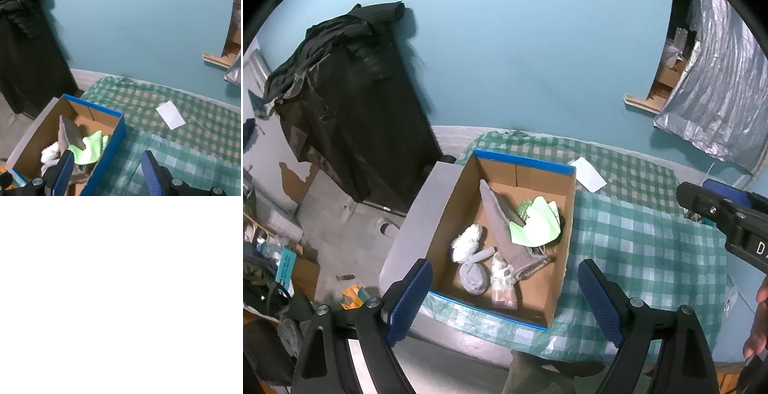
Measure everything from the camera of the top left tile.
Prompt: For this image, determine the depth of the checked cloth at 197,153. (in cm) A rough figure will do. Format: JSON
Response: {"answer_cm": 40}

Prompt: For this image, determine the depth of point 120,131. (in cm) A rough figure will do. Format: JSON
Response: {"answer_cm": 41}

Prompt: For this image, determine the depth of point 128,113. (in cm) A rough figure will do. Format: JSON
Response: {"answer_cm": 94}

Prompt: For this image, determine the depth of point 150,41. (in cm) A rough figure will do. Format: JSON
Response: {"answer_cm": 77}

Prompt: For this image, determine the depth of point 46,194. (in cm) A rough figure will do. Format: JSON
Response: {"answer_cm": 6}

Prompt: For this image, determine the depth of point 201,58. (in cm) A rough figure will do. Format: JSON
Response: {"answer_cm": 69}

